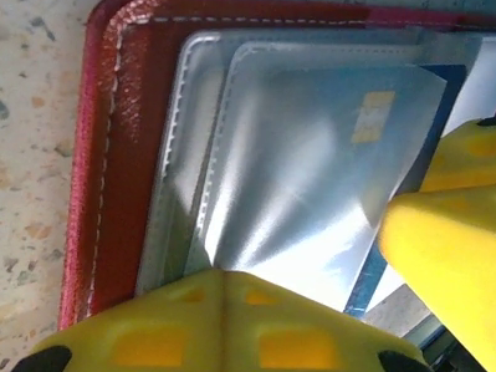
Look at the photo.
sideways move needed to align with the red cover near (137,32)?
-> 0.011 metres left
